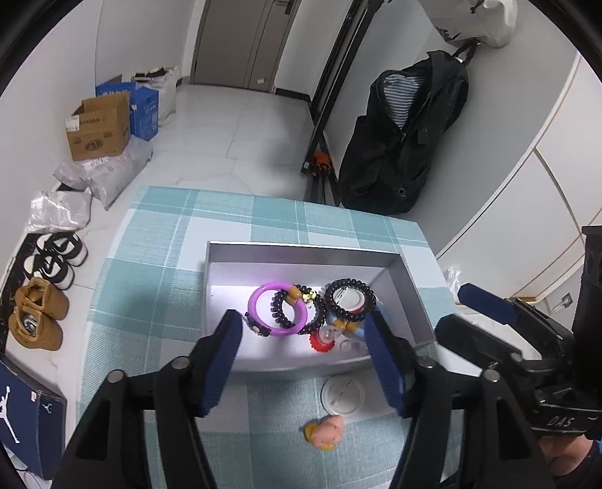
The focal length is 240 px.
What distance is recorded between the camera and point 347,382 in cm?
18.5

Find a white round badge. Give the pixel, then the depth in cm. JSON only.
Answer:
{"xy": [343, 394], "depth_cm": 17.7}

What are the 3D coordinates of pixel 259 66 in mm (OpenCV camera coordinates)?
(-399, -1707, 1805)

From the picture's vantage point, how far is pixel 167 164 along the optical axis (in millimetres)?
943

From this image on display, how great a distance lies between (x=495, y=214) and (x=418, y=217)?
0.207 m

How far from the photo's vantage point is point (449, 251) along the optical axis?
462 mm

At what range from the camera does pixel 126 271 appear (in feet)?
0.619

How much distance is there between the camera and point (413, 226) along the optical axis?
38.1cm

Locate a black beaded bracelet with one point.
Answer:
(349,281)

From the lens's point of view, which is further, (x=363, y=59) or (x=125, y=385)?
(x=363, y=59)

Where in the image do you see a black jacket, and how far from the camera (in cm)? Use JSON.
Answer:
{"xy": [403, 140], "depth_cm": 43.9}

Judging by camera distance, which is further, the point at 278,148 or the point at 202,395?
the point at 278,148

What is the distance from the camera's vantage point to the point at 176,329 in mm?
176

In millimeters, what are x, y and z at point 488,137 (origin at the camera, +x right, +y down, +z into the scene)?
(369, -217, 328)

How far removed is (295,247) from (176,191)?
192 mm

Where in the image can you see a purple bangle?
(253, 309)

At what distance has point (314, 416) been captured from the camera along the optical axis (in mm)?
160

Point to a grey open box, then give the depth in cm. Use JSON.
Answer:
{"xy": [302, 250], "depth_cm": 20.0}

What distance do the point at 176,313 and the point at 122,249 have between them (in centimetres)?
9.8

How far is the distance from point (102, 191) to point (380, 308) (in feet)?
3.103

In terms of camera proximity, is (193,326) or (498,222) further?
(498,222)

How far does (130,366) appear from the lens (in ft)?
0.453
